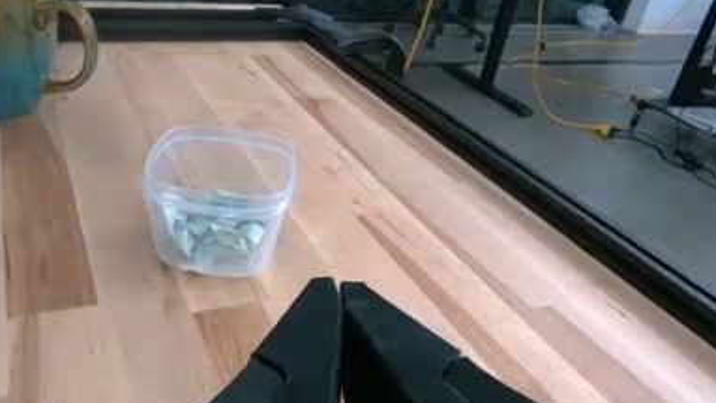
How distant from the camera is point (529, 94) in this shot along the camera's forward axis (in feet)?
11.582

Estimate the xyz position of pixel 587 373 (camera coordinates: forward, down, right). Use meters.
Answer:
(0.329, 0.090, 0.118)

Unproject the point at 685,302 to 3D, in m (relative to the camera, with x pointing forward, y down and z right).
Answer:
(0.394, 0.062, 0.198)

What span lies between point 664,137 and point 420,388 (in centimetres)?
360.7

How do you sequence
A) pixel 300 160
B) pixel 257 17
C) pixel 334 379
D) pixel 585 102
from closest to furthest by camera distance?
1. pixel 334 379
2. pixel 300 160
3. pixel 257 17
4. pixel 585 102

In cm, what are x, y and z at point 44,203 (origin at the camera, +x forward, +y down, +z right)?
(36.8, 0.1, -20.2)

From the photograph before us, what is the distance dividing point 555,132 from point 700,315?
2.839m

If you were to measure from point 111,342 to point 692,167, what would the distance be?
10.499ft

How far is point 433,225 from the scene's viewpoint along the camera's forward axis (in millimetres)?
434

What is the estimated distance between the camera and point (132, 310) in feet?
0.990

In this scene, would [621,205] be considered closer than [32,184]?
No

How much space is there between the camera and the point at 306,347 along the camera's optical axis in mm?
76

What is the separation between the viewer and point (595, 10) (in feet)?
15.660

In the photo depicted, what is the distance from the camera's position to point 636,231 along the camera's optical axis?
2.347 meters

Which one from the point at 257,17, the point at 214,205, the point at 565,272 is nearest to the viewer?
the point at 214,205

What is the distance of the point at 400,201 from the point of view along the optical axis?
0.455m

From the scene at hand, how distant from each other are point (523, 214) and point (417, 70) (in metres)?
3.272

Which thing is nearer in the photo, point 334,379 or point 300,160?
point 334,379

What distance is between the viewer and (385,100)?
638mm

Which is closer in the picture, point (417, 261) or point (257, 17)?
point (417, 261)

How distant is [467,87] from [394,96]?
9.722 feet

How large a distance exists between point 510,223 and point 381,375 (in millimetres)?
394

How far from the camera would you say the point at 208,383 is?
27.2cm
